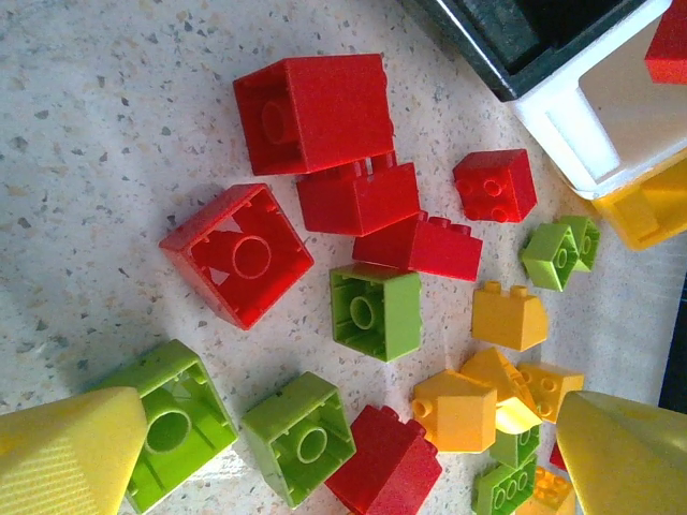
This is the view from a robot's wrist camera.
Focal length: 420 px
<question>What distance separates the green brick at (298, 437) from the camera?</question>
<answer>Maybe 5.7 in.</answer>
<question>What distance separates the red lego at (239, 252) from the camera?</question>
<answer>Maybe 5.0 in.</answer>
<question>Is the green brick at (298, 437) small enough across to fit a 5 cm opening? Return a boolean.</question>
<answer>True</answer>
